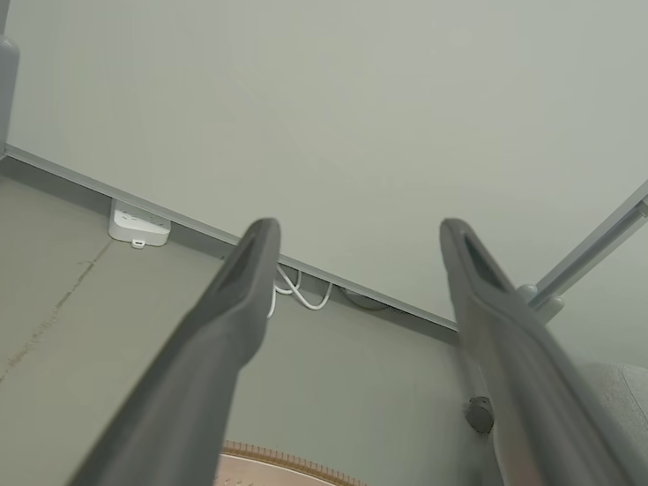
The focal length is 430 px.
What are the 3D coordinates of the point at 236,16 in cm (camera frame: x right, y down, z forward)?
(-11.6, -30.2, 56.0)

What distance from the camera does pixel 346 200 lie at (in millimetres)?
735

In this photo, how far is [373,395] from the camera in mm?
790

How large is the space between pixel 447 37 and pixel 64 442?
0.692m

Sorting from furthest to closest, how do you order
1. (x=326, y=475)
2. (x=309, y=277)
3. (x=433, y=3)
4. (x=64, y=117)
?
1. (x=309, y=277)
2. (x=64, y=117)
3. (x=433, y=3)
4. (x=326, y=475)

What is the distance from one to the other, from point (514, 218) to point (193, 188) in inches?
21.97

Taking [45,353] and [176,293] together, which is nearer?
[45,353]

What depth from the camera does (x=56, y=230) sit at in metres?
0.733

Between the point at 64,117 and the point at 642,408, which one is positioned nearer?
the point at 642,408

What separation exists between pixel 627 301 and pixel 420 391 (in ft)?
1.595

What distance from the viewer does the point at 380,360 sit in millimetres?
858

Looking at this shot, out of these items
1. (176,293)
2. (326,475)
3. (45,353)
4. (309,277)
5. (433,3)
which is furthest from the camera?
(309,277)

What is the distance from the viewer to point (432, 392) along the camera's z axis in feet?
2.818

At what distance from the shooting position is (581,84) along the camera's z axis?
1.917ft

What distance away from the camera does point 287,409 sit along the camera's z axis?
69.8 cm

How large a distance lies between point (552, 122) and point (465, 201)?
0.622ft

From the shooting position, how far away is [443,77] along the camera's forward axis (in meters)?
0.592

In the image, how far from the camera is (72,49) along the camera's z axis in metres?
0.602

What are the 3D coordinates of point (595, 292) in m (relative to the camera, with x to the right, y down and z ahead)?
(0.567, 0.106, 0.849)

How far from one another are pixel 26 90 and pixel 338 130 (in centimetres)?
45.5

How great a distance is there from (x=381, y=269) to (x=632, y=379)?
0.436 meters

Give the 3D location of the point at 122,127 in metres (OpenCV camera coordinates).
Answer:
(-0.303, -0.176, 0.671)

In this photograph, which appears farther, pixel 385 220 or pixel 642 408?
pixel 385 220
